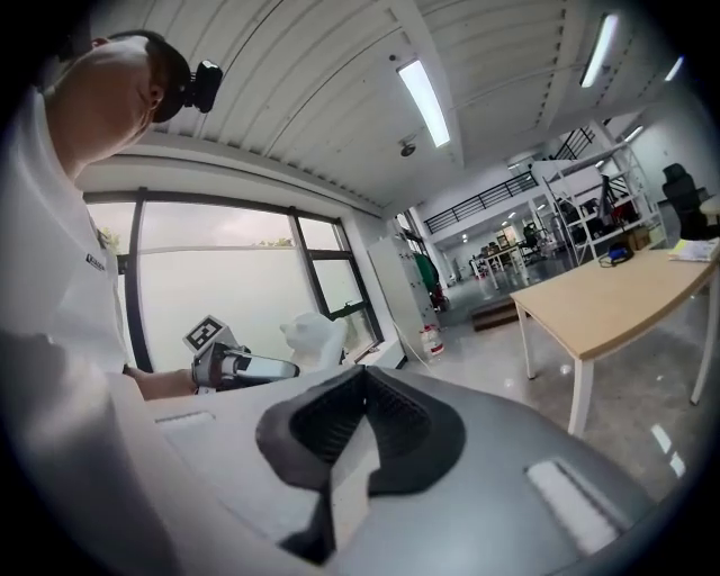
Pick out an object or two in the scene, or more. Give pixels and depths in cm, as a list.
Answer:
- soap dish [312, 336]: 19.5 cm

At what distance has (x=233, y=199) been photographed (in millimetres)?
1389

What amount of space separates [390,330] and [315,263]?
54.43 inches

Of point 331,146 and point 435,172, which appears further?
point 435,172

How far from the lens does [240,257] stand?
1.370 metres

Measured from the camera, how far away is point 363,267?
8.257 feet

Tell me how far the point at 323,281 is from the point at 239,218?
1167 millimetres

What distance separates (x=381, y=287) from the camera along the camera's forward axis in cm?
238.0

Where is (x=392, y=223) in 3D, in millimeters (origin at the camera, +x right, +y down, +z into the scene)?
(616, -1540, 3940)

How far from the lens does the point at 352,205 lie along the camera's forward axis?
262.2 centimetres

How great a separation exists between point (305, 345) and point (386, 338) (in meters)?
2.399

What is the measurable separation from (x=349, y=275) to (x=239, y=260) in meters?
1.457

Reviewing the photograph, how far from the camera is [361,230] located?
258.0 cm

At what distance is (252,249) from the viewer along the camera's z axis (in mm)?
1485

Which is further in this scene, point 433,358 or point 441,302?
point 441,302

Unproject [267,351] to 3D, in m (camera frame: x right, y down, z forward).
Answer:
(-0.860, 0.558, 1.310)

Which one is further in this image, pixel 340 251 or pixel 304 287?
pixel 340 251

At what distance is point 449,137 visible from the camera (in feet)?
4.721
